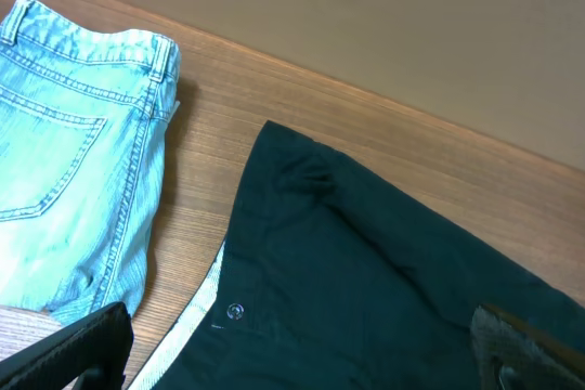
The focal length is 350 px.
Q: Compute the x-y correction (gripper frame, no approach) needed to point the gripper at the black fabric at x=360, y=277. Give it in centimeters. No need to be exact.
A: Right 6 centimetres, down 19 centimetres
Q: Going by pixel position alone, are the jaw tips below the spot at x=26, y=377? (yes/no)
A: No
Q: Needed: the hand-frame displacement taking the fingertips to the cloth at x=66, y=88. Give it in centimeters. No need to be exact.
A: Left 24 centimetres, up 1 centimetre, forward 30 centimetres
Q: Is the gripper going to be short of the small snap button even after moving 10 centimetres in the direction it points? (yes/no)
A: Yes
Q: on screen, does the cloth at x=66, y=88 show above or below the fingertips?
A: Above
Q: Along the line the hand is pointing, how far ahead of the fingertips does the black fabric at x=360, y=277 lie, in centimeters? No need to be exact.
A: 25 centimetres
